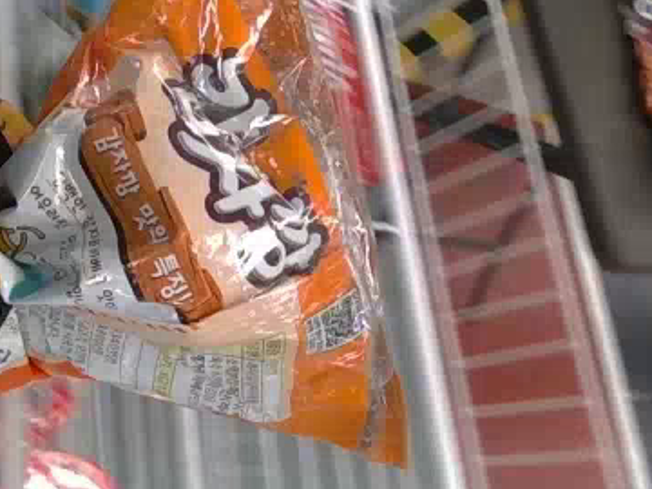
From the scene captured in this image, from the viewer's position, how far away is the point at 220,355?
0.162 m

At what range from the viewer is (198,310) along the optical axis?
0.152 m

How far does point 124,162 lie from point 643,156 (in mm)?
1203

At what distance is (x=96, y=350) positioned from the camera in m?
0.166

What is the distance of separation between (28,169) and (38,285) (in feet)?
0.083

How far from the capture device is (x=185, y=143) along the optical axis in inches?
6.00

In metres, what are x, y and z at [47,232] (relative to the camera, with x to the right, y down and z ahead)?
(-0.060, -0.003, 0.150)

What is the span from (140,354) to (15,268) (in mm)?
34

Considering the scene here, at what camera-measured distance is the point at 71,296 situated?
148 mm

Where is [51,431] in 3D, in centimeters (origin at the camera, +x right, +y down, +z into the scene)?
(-24.2, 16.6, 61.4)

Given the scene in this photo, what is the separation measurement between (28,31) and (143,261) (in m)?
0.454

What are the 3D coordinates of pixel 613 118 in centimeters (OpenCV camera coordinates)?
(46.1, -20.5, 119.0)

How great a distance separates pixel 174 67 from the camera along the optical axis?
0.155 metres

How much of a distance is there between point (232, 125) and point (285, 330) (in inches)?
1.91

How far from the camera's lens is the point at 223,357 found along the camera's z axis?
16.2 cm

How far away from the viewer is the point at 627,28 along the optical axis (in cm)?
131.4

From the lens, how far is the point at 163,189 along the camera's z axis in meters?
0.150
